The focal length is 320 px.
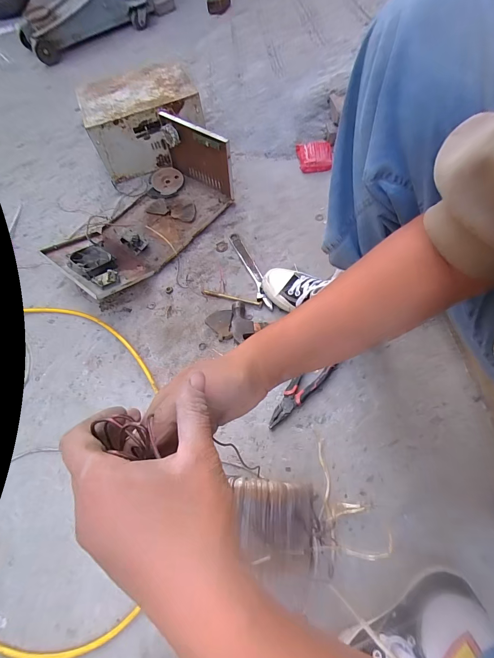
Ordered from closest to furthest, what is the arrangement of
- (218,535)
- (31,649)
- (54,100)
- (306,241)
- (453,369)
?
(218,535) < (31,649) < (453,369) < (306,241) < (54,100)

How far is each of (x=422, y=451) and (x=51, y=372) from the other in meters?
0.722

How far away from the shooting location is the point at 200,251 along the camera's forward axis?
0.783 metres

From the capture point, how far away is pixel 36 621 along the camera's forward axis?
1.527 ft

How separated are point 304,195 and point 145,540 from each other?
0.861 meters

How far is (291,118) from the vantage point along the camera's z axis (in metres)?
0.897

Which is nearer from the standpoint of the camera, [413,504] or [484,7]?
[484,7]

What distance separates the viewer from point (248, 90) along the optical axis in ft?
3.160

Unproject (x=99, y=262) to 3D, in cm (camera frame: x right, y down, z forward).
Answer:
(-32.4, -14.7, 69.6)

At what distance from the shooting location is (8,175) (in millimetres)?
923

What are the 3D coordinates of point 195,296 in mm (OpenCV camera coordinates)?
(-118, -74, 721)

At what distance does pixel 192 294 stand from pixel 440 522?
0.618 meters

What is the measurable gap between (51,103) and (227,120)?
635 mm

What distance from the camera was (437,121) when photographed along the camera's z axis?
0.937 feet

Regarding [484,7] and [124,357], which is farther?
[124,357]

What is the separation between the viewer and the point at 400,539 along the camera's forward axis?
0.488 meters

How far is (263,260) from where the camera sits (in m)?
0.751

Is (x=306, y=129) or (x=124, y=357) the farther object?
(x=306, y=129)

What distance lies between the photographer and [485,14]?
0.794ft

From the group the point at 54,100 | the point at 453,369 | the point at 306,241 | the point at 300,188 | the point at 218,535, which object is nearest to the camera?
the point at 218,535

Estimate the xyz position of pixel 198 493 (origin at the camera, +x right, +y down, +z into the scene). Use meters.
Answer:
(-0.025, 0.087, 0.166)

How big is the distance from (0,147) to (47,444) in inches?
37.87

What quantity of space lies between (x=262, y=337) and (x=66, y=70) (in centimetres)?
146.2
